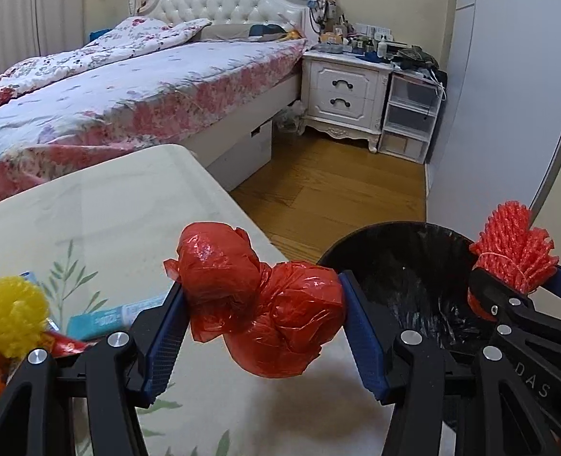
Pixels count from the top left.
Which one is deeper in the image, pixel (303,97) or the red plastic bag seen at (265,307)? pixel (303,97)
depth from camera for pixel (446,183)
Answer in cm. ~106.4cm
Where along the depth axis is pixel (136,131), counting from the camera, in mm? ~667mm
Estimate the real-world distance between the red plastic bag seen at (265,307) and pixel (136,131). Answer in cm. ~72.3cm
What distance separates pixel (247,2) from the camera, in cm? ~167.0cm
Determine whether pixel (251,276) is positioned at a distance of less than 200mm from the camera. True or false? true
